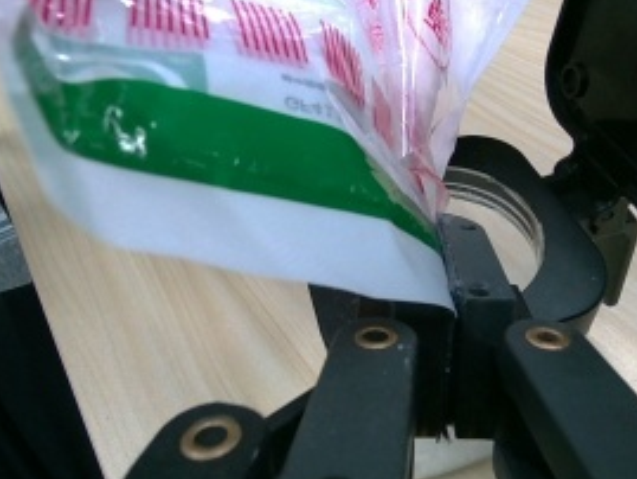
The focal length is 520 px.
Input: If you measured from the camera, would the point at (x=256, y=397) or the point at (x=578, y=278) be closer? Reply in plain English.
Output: Of the point at (x=256, y=397) and the point at (x=578, y=278), nearest the camera position is the point at (x=578, y=278).
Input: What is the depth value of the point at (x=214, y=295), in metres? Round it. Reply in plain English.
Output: Along the camera's viewing axis, the point at (x=214, y=295) is 0.24 metres out.
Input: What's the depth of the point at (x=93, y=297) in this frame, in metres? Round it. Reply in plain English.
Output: The estimated depth of the point at (x=93, y=297) from the camera is 0.26 metres.
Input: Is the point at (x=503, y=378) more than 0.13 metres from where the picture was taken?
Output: no
